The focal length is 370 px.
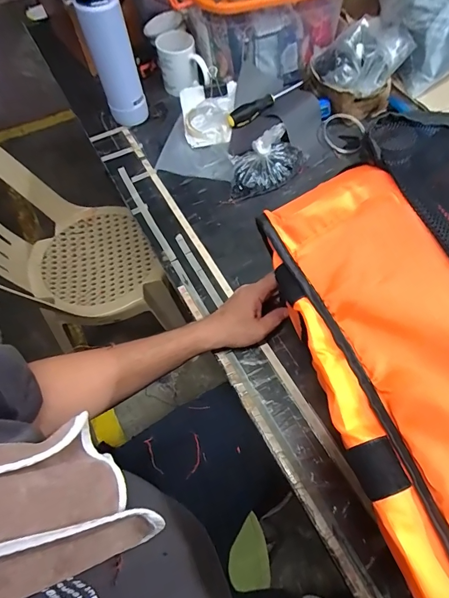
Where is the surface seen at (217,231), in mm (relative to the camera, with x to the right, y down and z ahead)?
(-9, -121, 684)

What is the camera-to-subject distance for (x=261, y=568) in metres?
0.563

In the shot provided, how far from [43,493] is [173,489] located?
1.039 ft

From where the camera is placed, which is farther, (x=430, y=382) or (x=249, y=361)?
(x=249, y=361)

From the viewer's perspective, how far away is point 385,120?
0.318 meters

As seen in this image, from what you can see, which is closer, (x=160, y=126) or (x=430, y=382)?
(x=430, y=382)

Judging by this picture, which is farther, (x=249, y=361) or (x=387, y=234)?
(x=249, y=361)

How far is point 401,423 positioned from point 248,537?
43.0cm

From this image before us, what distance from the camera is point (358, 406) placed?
11.15 inches

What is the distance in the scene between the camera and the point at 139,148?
2.629ft

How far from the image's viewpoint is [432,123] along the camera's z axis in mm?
331

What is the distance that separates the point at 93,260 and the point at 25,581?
950mm

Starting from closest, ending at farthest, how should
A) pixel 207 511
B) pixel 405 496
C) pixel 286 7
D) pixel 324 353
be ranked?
pixel 405 496
pixel 324 353
pixel 207 511
pixel 286 7

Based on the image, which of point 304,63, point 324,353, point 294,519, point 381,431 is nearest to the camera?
point 381,431

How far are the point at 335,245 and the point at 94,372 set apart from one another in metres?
0.332

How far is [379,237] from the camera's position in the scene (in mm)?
289

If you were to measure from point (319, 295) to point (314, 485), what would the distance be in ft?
0.947

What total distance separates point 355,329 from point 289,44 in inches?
29.49

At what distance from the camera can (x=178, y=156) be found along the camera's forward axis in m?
0.770

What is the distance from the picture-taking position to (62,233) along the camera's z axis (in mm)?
1153

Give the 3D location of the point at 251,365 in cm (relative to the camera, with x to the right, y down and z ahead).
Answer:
(4.3, 10.2, 55.2)

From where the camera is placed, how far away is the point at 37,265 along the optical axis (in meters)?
1.071

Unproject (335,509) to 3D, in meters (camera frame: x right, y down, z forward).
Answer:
(0.142, 0.268, 0.444)
